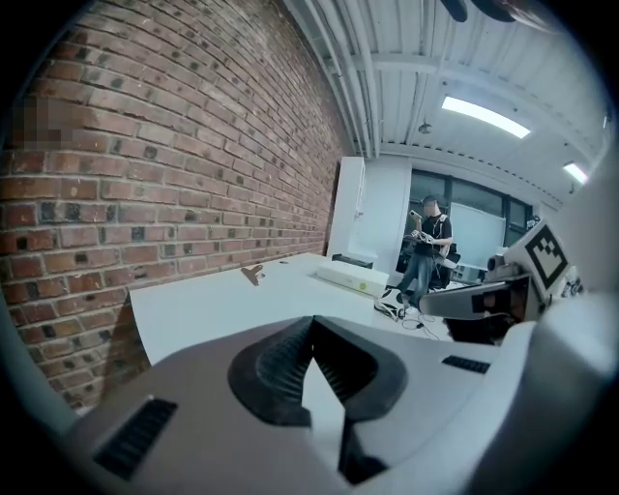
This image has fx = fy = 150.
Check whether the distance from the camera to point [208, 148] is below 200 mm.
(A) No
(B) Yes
(A) No
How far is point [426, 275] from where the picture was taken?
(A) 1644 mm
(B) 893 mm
(A) 1644 mm
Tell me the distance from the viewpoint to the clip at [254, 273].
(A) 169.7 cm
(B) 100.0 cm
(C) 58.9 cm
(C) 58.9 cm
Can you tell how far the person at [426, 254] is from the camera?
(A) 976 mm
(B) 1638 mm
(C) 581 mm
(B) 1638 mm
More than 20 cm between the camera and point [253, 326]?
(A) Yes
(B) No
(A) Yes
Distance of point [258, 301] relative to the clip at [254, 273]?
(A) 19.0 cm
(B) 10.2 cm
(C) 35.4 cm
(A) 19.0 cm
